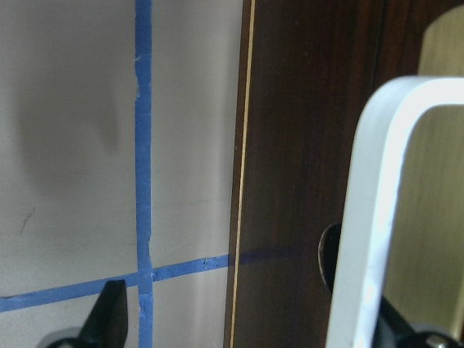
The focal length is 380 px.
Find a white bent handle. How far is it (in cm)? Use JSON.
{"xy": [392, 114], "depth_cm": 10.1}
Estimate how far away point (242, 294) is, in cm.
26.9
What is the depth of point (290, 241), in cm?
20.9
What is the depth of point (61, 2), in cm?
20.7
